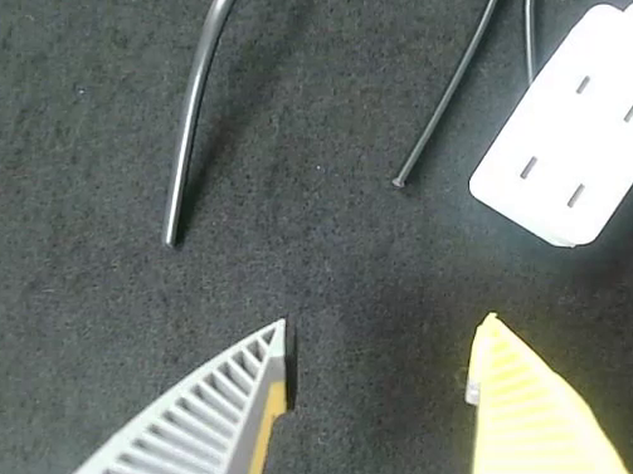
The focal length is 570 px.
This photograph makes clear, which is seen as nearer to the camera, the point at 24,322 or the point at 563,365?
the point at 563,365

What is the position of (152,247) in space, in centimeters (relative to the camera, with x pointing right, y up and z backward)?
(-4.7, -0.3, -16.5)

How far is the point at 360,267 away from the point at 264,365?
5.2 cm

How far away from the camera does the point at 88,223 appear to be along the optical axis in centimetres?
17.0

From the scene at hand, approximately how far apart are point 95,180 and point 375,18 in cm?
9.4

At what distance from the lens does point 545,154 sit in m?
0.129

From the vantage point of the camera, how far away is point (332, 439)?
0.150m

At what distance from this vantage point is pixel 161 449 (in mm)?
90

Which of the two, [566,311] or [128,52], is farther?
[128,52]

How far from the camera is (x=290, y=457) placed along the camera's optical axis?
0.151 metres

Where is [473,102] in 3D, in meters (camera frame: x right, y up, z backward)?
(0.042, 0.036, -0.155)

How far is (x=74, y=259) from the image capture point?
0.169 meters

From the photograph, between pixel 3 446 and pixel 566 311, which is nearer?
pixel 566 311

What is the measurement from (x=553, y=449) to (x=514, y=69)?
4.03 inches

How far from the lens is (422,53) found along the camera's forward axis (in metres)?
0.159

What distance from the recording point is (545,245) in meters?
0.147

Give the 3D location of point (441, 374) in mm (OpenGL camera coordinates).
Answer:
(32, -36, -147)

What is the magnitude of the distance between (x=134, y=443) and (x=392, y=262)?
8.3 cm

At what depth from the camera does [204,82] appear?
15.4 centimetres

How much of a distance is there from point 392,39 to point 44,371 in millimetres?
137

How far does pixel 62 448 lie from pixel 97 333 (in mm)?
33
